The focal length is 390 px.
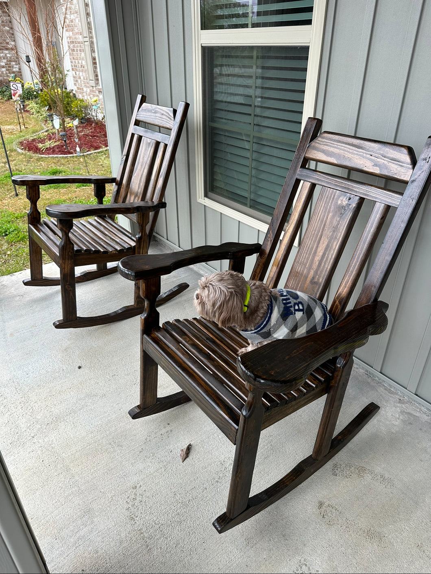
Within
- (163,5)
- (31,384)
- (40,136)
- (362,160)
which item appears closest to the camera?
(362,160)

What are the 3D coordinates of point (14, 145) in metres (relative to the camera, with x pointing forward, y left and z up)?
(4.18, 2.17, 1.53)

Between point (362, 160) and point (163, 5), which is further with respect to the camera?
point (163, 5)

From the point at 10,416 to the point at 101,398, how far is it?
38 centimetres

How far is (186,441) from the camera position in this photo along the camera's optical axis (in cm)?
157

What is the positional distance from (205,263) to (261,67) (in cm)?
131

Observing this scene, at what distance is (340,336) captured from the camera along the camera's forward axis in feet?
3.59

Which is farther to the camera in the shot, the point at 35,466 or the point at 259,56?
the point at 259,56

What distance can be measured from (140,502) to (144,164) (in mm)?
1862

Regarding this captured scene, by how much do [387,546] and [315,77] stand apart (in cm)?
177

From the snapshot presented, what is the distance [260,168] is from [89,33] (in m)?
3.86

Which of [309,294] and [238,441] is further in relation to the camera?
[309,294]

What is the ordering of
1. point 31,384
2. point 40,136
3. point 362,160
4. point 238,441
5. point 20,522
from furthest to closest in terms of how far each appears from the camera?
1. point 40,136
2. point 31,384
3. point 362,160
4. point 238,441
5. point 20,522

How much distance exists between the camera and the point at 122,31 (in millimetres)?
2572

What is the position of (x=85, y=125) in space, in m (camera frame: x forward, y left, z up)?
(4.67, 1.57, 1.95)

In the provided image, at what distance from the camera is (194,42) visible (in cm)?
219

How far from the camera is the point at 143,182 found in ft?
7.85

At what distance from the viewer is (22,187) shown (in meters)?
3.95

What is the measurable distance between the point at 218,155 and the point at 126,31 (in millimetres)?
1093

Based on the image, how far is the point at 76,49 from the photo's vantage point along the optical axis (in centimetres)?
479

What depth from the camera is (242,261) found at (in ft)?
5.29

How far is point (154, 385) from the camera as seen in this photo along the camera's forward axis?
1601mm

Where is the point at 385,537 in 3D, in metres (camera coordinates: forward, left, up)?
(1.24, -0.54, -0.80)
